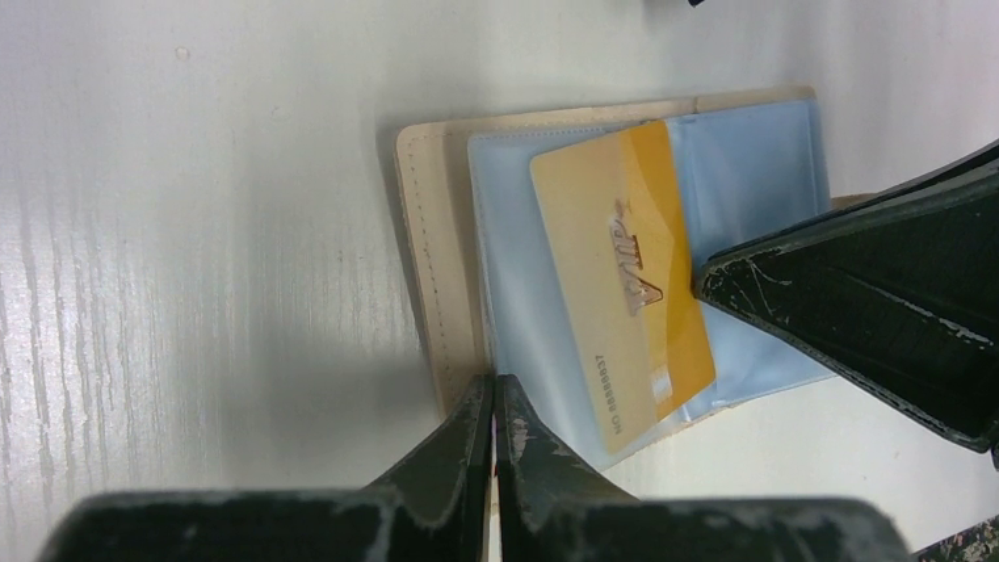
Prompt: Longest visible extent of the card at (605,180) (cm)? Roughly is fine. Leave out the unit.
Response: 8

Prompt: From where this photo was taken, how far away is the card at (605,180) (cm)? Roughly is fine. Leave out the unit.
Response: 15

